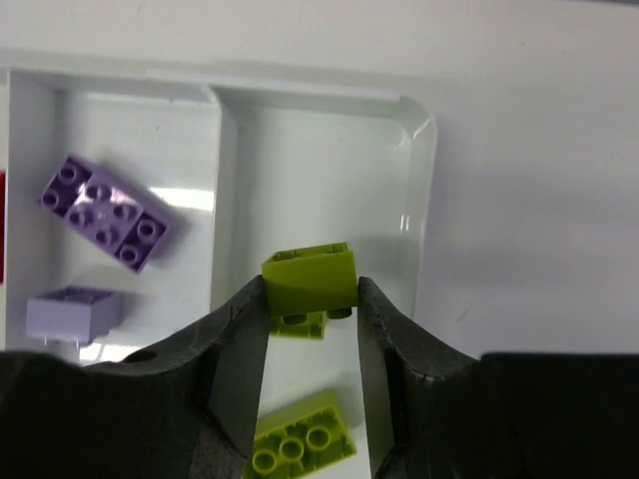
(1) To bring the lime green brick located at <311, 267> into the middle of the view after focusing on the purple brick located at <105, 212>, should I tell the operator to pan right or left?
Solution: Right
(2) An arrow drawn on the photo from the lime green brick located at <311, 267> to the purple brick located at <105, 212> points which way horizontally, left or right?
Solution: Left
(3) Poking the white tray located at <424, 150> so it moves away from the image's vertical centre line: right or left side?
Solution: Left
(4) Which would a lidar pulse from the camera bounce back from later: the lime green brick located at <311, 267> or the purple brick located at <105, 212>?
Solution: The purple brick
